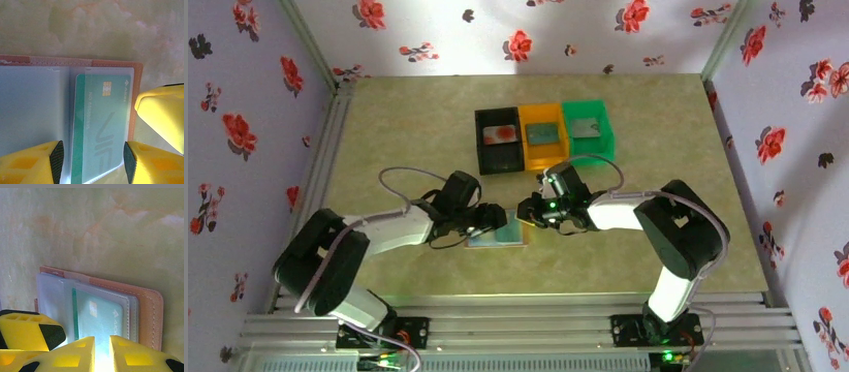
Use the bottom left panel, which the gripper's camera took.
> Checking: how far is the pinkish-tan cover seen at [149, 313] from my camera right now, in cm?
8.8 centimeters
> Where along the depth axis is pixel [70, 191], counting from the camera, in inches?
5.2 inches
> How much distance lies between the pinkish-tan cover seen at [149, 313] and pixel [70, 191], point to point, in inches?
4.4 inches
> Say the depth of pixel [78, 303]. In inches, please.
5.1 inches
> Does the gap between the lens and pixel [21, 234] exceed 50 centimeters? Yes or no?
No
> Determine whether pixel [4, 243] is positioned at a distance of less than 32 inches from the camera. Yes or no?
Yes
